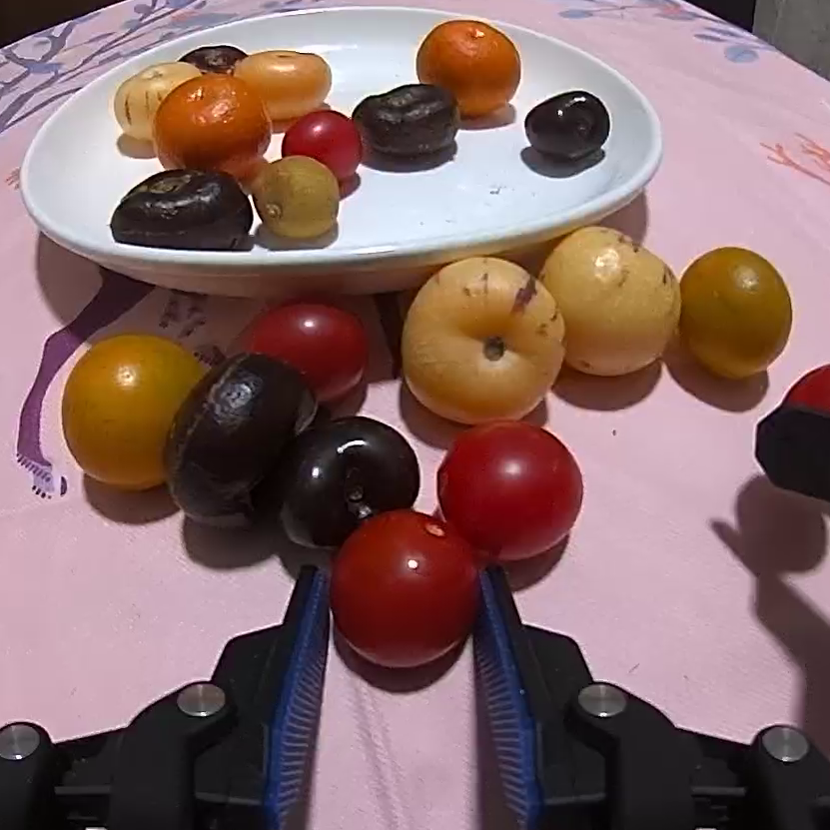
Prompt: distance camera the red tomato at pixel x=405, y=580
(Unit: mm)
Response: 107 millimeters

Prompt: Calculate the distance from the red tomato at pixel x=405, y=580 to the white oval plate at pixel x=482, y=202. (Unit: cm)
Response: 14.8 centimeters

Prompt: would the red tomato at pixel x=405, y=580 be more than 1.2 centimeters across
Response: yes

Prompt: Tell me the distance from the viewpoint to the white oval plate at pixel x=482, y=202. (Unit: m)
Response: 0.204 meters

